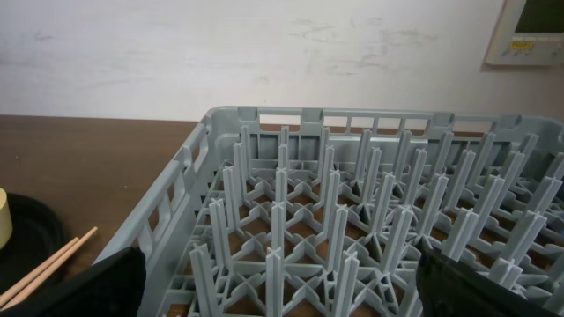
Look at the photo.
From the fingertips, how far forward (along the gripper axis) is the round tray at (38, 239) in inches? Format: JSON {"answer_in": 7.0}
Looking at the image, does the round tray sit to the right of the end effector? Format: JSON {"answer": false}
